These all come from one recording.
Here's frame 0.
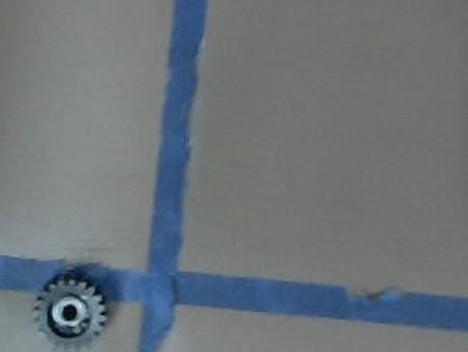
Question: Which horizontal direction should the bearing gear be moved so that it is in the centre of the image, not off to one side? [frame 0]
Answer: right

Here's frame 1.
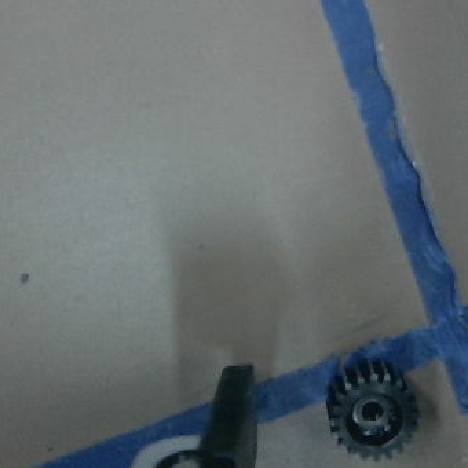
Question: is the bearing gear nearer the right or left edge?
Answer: right

